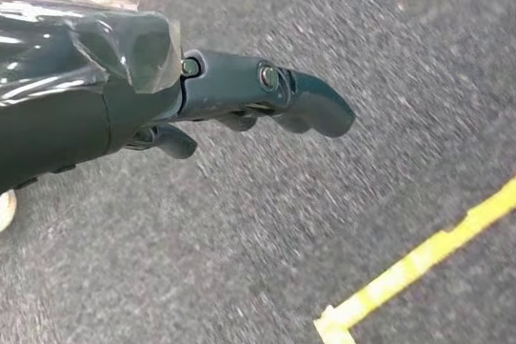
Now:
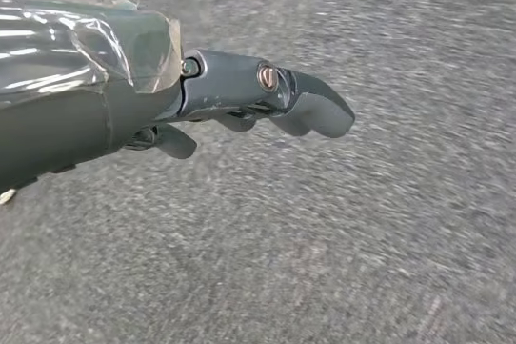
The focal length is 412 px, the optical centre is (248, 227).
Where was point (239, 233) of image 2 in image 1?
[284, 225]
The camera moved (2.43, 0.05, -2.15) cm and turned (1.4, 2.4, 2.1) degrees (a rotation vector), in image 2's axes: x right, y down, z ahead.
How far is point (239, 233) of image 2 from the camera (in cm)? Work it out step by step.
Match in image 1: (284, 225)
Lens distortion: small
Without the rotation = (284, 225) rotated by (-1.4, -2.4, -2.1) degrees = (267, 234)
Disparity in x = 267 - 239 = 28 px
Pixels from centre = 267 - 248 = 19 px
Depth = (focal length * move right - pixels from centre * move ahead) / disparity = (412 * 2.43 - 19 * (-2.15)) / 28 = (1001.16 - (-40.85)) / 28 = 1042.01 / 28 = 37.2 cm
